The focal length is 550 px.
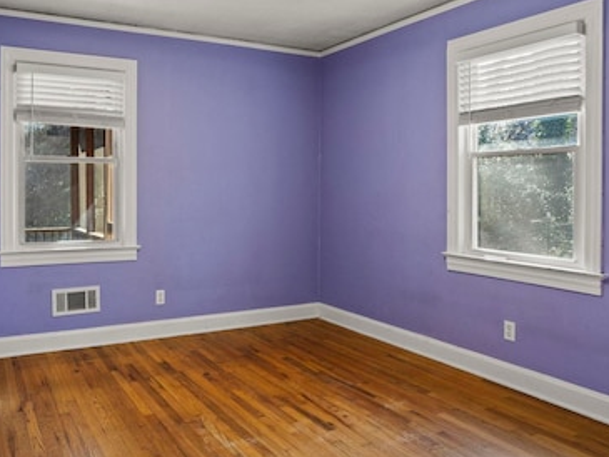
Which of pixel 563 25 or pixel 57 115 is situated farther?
pixel 57 115

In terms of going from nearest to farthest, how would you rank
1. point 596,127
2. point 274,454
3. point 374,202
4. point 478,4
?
1. point 274,454
2. point 596,127
3. point 478,4
4. point 374,202

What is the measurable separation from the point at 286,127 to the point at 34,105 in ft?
7.80

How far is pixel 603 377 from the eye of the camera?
345 centimetres

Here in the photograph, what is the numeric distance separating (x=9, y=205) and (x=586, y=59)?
4.04 meters

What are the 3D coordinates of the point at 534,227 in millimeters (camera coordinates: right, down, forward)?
(1473, -22, 3850)

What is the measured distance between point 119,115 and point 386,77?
7.58 feet

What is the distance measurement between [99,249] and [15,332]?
0.89 m

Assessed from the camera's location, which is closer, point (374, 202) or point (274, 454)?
point (274, 454)

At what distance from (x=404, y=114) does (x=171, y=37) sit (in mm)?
2132

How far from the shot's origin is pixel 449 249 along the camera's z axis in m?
4.32

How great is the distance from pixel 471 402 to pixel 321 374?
3.21 feet

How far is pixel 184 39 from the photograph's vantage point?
476 centimetres

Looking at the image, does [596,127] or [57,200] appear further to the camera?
[57,200]

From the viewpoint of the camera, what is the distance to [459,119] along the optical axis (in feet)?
13.7

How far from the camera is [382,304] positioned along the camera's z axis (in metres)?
4.94

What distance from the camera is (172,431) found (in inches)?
119

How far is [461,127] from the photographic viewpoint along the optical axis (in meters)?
4.18

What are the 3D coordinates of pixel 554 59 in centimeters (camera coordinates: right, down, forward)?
(153, -106, 357)

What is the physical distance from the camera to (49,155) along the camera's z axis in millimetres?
4215

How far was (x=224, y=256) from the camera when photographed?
516 cm

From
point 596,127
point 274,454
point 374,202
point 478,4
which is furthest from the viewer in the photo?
point 374,202

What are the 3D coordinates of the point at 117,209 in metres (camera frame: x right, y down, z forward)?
(-1.61, -0.16, 4.59)
